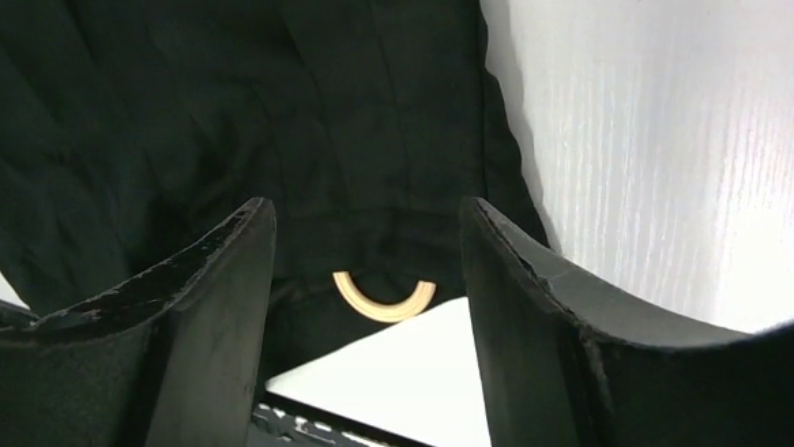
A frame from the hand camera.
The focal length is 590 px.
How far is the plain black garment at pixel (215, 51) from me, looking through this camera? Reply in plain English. Depth: 34.3 cm.
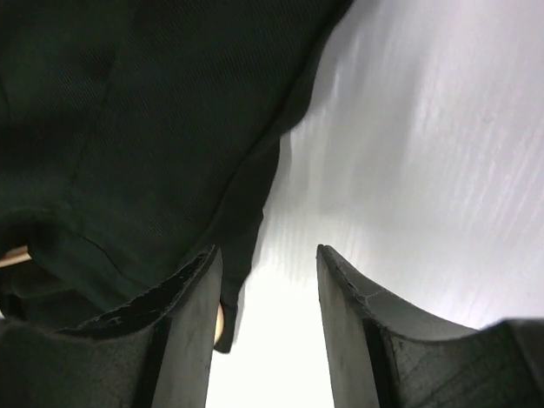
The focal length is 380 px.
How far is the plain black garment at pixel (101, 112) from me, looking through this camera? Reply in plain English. Depth: 15.2 cm.
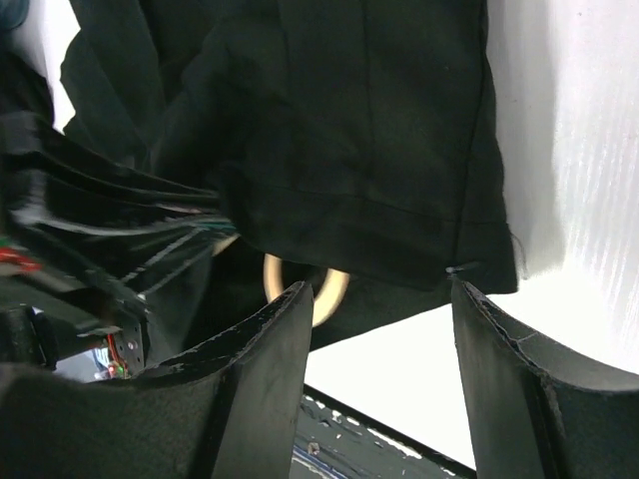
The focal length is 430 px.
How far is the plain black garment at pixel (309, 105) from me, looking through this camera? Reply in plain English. Depth: 23.2 cm.
